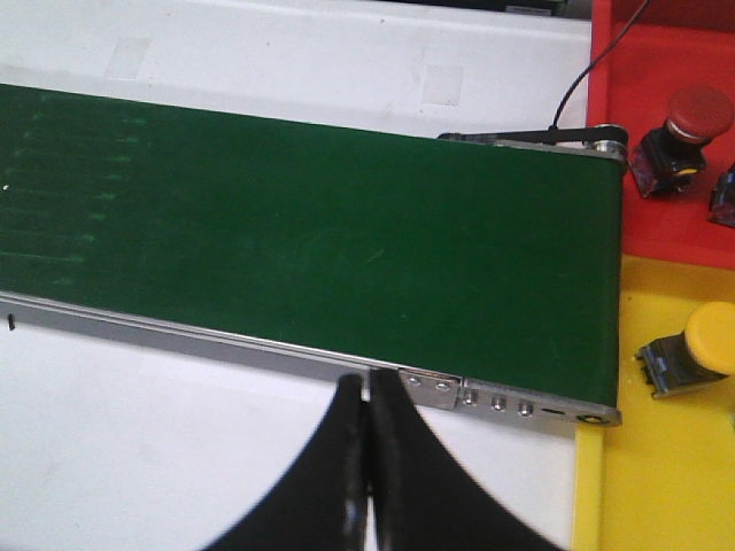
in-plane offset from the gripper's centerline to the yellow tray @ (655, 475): Right by 16.4 centimeters, down by 16.0 centimeters.
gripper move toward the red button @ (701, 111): Right by 19.7 centimeters, up by 3.5 centimeters, forward by 25.6 centimeters.
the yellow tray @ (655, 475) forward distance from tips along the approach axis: 16.9 centimeters.
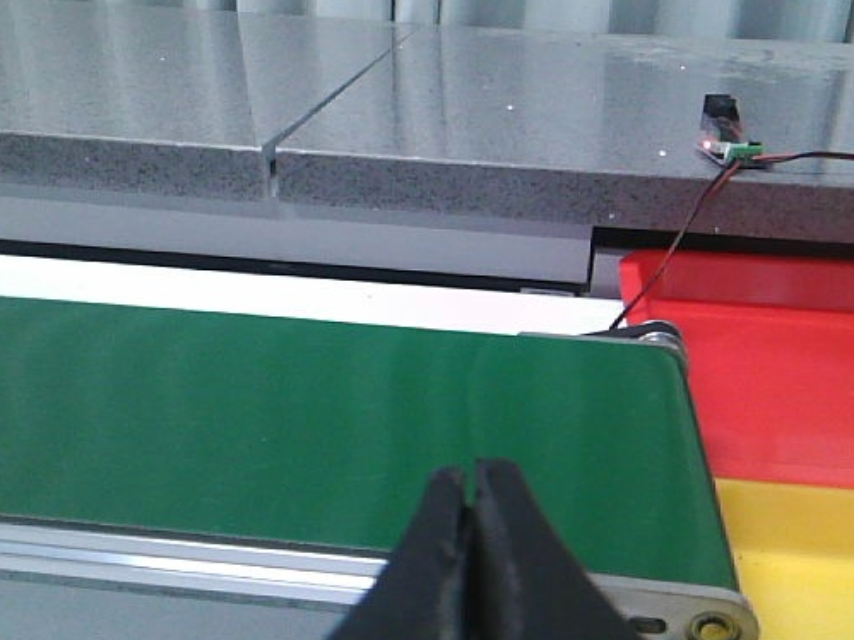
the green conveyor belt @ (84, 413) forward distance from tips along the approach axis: 19.3 centimeters.
